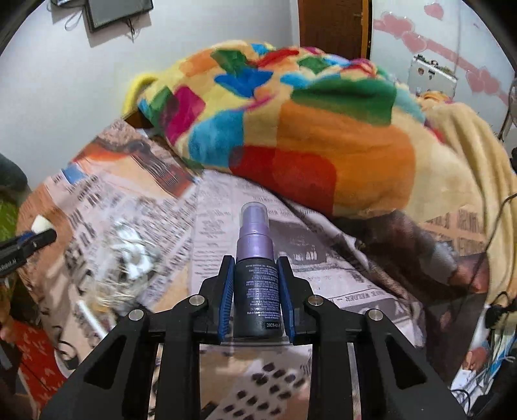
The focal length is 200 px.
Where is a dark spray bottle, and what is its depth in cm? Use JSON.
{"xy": [255, 276], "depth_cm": 10.1}
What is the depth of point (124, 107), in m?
0.889
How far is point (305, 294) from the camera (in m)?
0.084
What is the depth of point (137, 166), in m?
0.322
